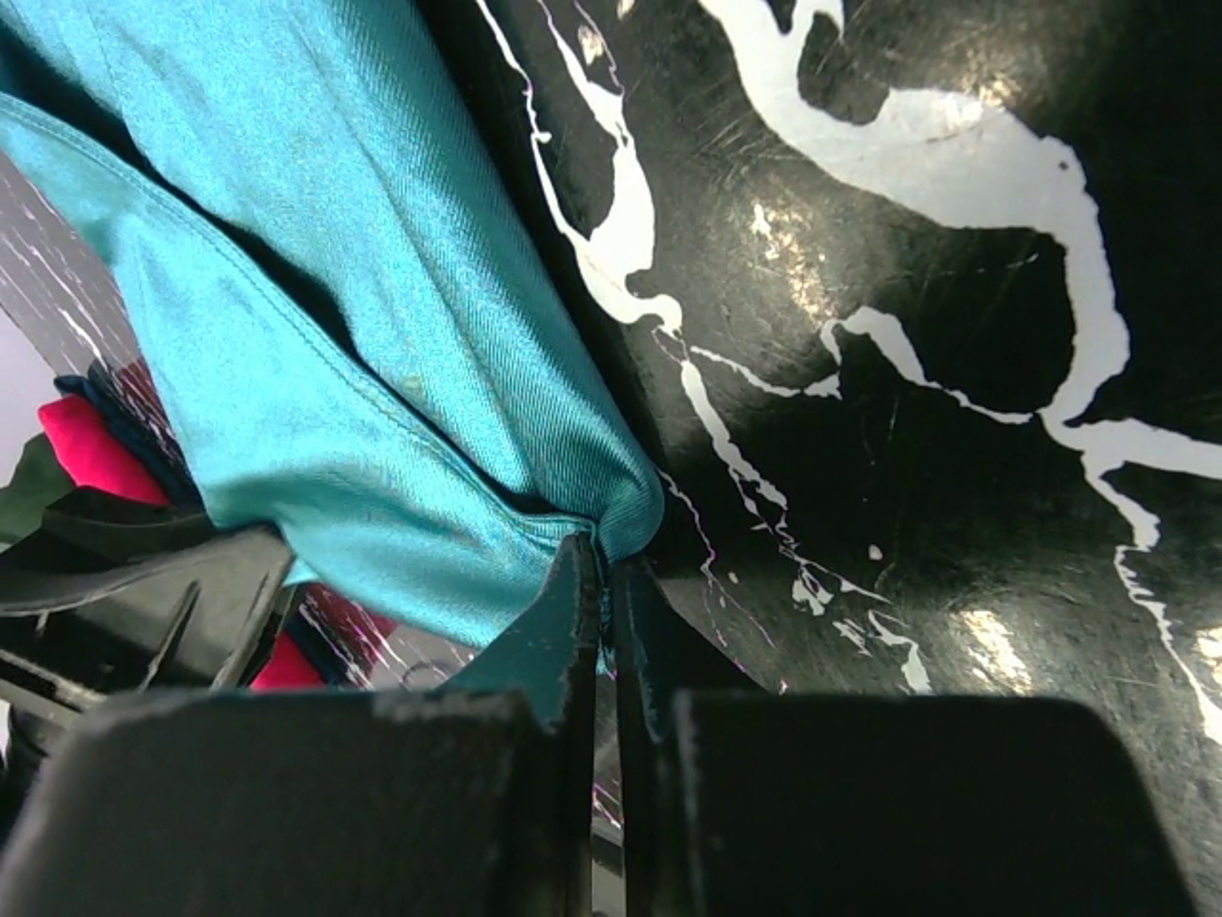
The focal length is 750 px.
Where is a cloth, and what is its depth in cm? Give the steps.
Position in the image: (90, 453)
Edges: (73, 480), (117, 443)
Span in the image = √((117 - 73)² + (480 - 443)²) = 57 px
True span ≈ 3.7 cm
Distance from the camera = focal length × true span / span in the image = 750 × 3.7 / 57 = 48.7 cm
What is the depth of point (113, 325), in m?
0.348
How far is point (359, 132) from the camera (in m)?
0.112
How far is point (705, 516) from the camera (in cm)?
12.5
